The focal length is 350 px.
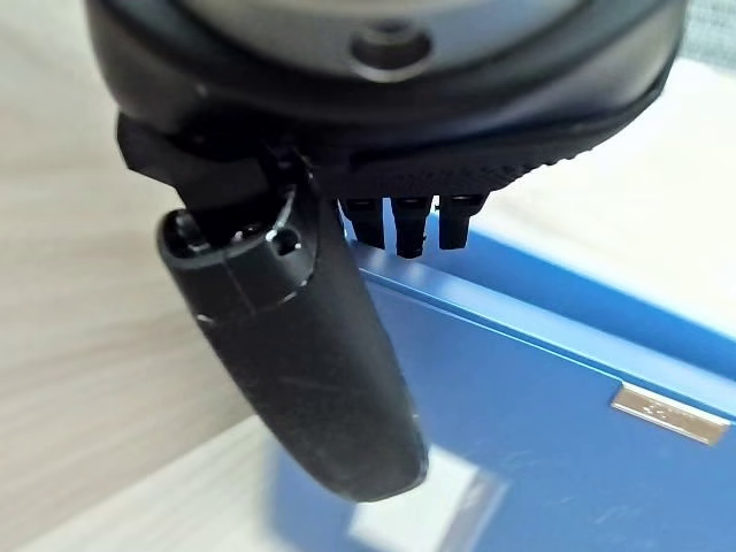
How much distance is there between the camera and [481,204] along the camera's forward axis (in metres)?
0.105

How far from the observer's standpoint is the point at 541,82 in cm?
4.7

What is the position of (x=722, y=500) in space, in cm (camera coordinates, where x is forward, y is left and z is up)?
(12.2, -12.9, -7.7)

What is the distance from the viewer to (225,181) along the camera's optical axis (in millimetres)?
58

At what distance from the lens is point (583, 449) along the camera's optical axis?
0.124 meters

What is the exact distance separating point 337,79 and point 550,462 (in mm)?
146

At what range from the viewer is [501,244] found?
0.179m

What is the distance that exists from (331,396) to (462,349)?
6.2 centimetres

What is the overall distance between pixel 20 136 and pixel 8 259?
0.153 feet

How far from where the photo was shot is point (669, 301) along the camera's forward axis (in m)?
0.159

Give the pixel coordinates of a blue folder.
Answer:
(553,426)

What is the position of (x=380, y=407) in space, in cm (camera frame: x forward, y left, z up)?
(8.1, -0.3, -2.8)

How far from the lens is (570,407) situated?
0.118 m

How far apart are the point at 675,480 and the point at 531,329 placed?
0.077m

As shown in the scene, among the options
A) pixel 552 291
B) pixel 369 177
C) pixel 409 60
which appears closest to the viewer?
pixel 409 60

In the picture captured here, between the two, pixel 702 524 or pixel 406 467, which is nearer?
pixel 406 467

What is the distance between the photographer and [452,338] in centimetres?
12.1

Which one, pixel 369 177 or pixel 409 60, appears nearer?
pixel 409 60
